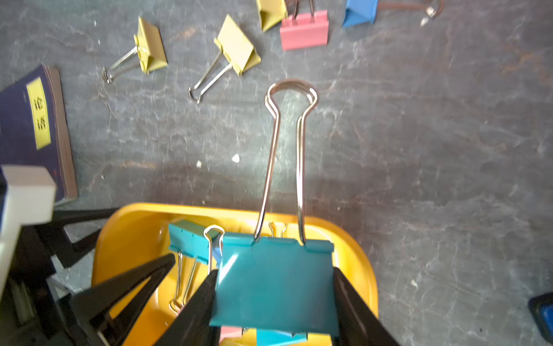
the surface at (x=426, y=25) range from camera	201 mm
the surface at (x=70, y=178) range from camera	268 mm
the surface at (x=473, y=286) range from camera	181 mm
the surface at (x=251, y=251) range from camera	89 mm
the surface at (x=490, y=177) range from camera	184 mm
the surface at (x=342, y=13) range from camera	219 mm
